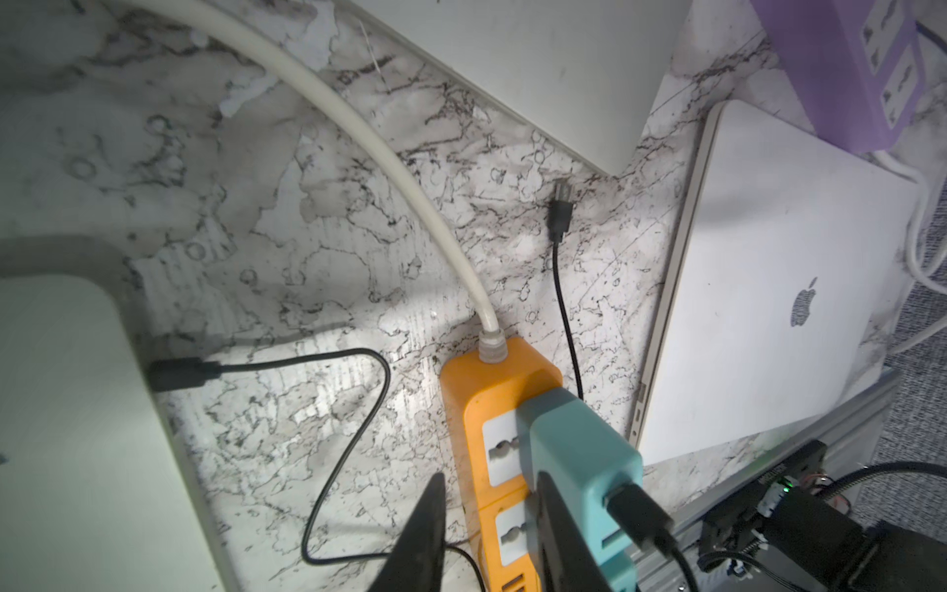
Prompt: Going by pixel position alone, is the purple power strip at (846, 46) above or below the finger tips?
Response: In the photo, the purple power strip at (846, 46) is above the finger tips.

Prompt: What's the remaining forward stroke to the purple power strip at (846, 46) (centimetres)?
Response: About 14.7 centimetres along the axis.

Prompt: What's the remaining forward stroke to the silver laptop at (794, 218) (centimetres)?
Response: Looks like 15.3 centimetres.

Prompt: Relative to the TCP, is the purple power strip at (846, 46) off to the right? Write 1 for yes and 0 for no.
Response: 1

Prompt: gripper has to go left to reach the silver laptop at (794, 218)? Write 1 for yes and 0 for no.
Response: 0

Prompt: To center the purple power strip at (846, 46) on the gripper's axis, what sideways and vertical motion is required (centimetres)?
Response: You'd move 18.9 centimetres right and 12.2 centimetres up.

